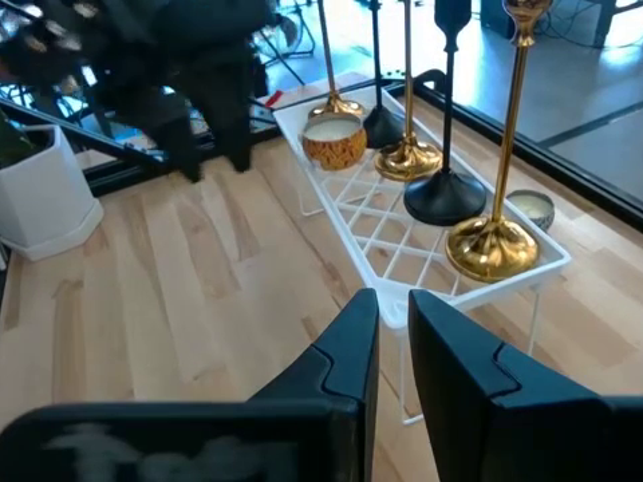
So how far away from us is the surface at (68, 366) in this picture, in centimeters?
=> 48.8 cm
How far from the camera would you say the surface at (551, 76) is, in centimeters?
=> 281.6 cm
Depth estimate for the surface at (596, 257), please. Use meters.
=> 0.471 m
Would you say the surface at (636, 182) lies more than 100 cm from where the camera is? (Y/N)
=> Y
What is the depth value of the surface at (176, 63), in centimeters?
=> 25.1 cm
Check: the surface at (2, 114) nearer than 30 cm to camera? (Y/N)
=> N
